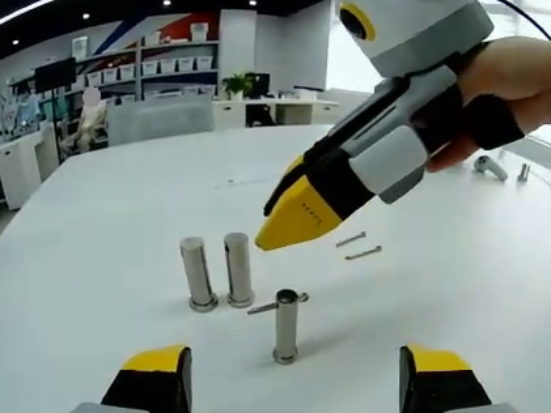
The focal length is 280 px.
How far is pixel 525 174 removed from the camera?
28.47 inches

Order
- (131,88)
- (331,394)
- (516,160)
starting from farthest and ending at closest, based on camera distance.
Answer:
(131,88) → (516,160) → (331,394)

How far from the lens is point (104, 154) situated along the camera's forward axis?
2.613 feet

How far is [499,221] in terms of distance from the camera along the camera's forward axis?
1.304 ft

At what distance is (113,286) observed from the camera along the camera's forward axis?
246 millimetres

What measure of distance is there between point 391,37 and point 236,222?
30.6cm

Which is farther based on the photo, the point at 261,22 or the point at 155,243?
the point at 261,22

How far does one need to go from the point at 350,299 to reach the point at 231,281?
0.110 meters

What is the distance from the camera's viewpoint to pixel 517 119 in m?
0.109

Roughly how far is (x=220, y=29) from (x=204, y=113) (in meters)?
4.548

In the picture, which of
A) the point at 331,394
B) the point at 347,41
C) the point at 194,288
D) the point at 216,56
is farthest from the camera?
the point at 216,56

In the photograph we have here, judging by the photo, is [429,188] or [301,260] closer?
[301,260]

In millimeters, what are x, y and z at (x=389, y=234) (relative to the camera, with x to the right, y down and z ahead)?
(153, 36, 350)

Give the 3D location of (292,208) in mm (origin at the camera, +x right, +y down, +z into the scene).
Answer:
(9, 1, 144)

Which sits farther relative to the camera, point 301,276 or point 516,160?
point 516,160

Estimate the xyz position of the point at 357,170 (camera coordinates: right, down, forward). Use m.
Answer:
(0.037, -0.017, 0.122)

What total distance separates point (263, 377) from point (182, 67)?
5.226 meters

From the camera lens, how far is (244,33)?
4.585 m

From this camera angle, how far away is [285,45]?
4910 mm

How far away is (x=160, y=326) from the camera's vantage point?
20.6 centimetres

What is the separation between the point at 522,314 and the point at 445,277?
10.9 centimetres

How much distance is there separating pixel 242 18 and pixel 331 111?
306.3cm

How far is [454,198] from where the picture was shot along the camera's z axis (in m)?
0.487
